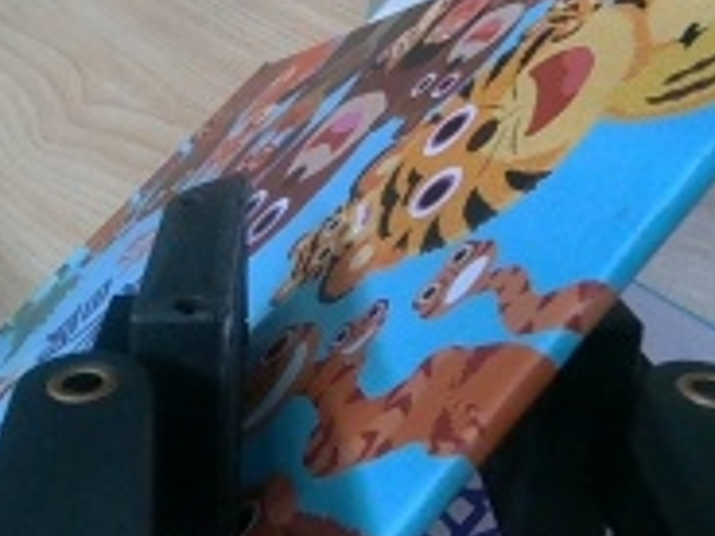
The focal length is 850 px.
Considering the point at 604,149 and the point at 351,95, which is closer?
the point at 604,149

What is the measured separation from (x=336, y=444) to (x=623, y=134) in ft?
0.124

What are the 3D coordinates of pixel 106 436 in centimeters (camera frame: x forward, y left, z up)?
(6.4, 1.9, -1.3)

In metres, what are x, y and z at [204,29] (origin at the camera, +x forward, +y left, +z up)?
(0.358, 0.067, 0.104)

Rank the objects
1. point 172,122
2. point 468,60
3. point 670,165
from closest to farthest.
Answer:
point 670,165 < point 468,60 < point 172,122

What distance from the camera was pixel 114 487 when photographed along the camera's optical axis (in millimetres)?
58

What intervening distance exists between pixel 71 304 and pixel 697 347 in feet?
0.528

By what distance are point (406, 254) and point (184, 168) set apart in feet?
0.602

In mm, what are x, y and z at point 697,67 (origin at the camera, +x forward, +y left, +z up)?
(77, -30, 18)

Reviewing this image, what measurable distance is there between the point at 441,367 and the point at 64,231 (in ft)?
0.924

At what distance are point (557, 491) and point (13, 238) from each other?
299 millimetres

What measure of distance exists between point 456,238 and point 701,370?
2.5 centimetres

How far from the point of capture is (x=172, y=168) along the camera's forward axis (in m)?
0.278

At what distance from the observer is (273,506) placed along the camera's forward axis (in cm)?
7.7

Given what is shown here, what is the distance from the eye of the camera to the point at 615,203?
0.234ft

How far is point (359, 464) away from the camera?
0.073 metres

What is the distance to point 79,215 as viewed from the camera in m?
0.326

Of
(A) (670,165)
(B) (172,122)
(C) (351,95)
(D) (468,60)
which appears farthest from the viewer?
(B) (172,122)

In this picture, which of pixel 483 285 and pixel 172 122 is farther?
pixel 172 122

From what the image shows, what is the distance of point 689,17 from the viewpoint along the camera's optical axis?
84 mm

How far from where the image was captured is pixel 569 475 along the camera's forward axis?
8.4 centimetres

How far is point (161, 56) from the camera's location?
0.361 m

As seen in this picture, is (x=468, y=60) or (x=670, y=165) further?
(x=468, y=60)
